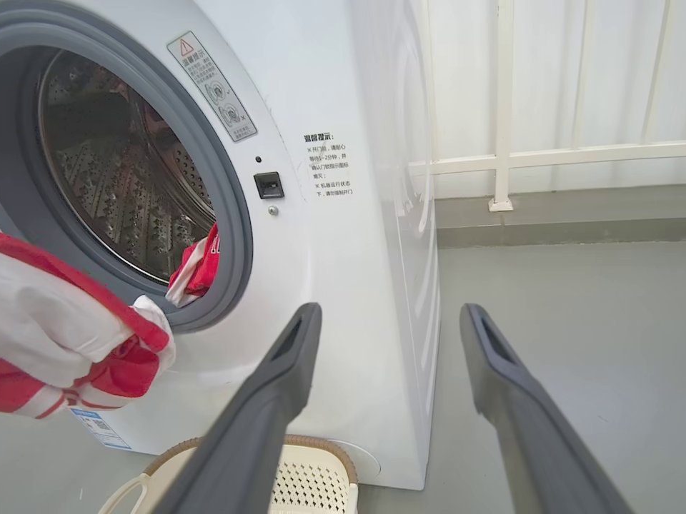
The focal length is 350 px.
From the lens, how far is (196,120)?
0.304 meters

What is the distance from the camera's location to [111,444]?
650 mm

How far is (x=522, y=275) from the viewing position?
0.921 m

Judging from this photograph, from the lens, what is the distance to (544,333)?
71.5cm

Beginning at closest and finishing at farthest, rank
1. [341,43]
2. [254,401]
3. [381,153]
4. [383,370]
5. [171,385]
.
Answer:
[254,401] → [341,43] → [381,153] → [383,370] → [171,385]

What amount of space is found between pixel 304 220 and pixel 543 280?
0.807 meters

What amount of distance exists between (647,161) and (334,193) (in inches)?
50.99

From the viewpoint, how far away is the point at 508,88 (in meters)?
1.021

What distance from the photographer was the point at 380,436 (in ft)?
1.380

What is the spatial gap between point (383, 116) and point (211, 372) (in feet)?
1.246

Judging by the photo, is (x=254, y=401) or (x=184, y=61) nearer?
(x=254, y=401)

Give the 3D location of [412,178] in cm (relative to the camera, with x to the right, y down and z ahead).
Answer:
(8.4, -9.4, 42.4)

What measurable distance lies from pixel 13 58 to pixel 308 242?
1.067 ft

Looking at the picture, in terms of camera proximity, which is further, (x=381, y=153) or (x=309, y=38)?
(x=381, y=153)

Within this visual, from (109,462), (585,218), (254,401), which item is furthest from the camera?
(585,218)

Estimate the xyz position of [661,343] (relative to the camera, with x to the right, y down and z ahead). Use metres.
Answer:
(0.638, 0.170, 0.617)

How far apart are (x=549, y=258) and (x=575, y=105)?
484 mm

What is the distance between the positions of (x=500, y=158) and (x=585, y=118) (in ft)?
0.894

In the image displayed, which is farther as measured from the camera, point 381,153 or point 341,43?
point 381,153

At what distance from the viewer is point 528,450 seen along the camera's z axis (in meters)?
0.060

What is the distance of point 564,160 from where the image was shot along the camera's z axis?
41.70 inches

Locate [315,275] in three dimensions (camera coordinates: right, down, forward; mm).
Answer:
(-25, 17, 325)

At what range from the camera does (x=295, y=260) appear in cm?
34.4
